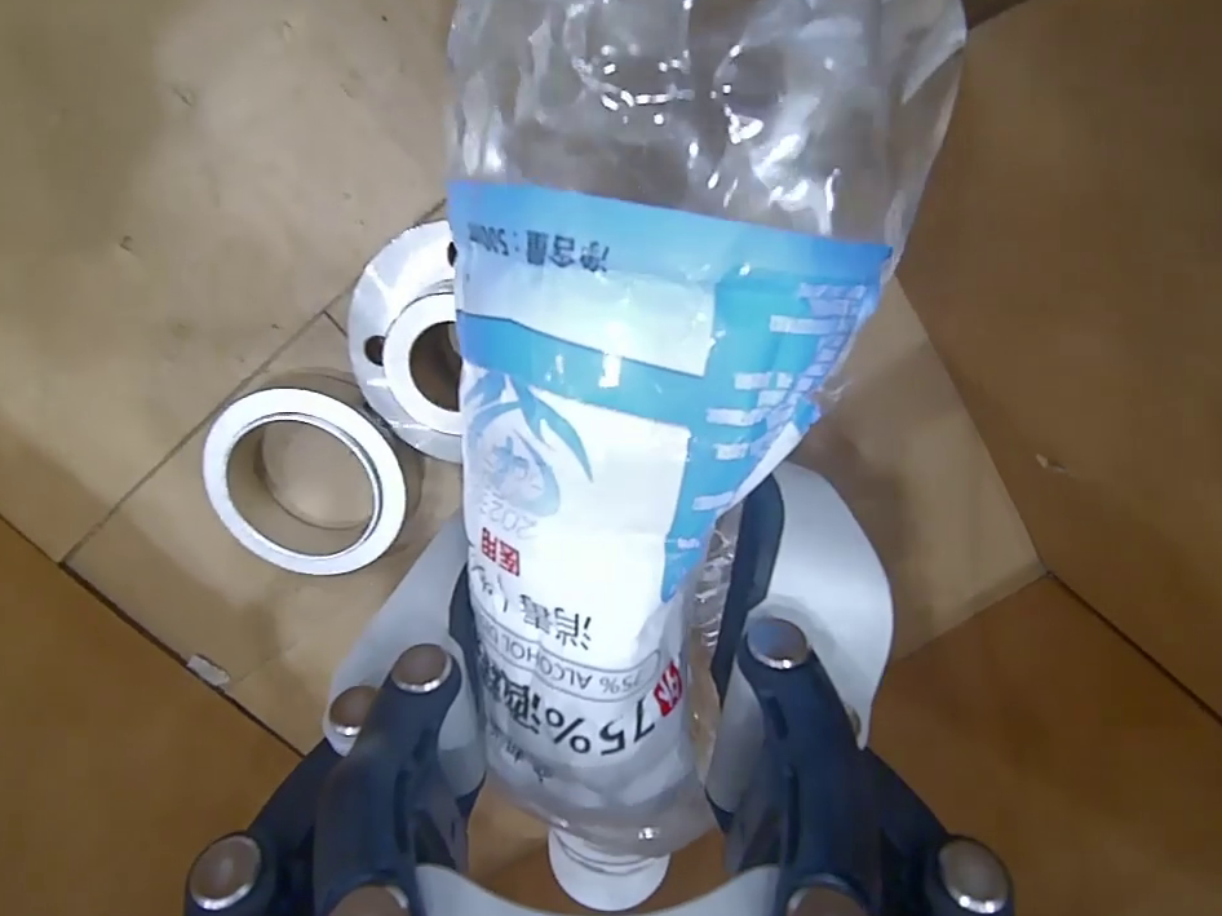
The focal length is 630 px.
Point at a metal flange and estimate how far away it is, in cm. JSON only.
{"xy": [399, 344], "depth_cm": 14.2}
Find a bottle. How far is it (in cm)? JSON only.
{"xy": [673, 317], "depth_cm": 6.4}
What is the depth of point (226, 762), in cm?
17.8
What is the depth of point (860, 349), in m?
0.158
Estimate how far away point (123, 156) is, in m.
0.128
